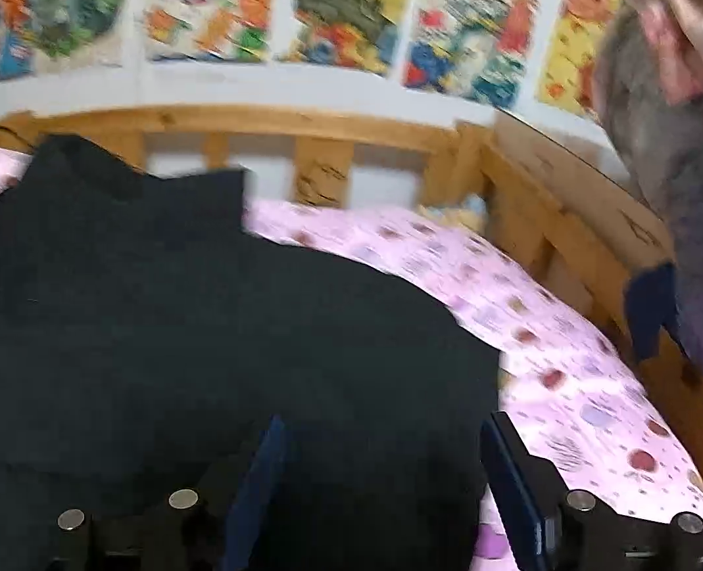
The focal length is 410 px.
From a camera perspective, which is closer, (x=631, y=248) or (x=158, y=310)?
(x=158, y=310)

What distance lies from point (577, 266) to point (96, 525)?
1.660 feet

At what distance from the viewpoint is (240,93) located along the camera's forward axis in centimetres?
72.1

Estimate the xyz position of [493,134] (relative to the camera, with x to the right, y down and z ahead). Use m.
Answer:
(0.271, -0.300, 0.720)

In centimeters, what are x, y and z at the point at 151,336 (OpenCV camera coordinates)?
(-10.7, 2.5, 19.7)

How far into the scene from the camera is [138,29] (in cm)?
61.2

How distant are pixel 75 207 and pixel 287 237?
186mm

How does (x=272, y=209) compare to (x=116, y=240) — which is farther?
(x=272, y=209)

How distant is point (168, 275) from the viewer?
240 mm

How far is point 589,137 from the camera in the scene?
0.784m

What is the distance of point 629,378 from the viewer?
0.247 meters

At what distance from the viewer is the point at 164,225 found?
0.873ft

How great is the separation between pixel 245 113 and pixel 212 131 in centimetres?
7.3

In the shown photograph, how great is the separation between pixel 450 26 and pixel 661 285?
65.1cm

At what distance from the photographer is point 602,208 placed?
420 millimetres

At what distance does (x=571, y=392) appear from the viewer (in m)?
0.227

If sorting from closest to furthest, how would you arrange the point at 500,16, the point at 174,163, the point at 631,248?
the point at 631,248 → the point at 500,16 → the point at 174,163

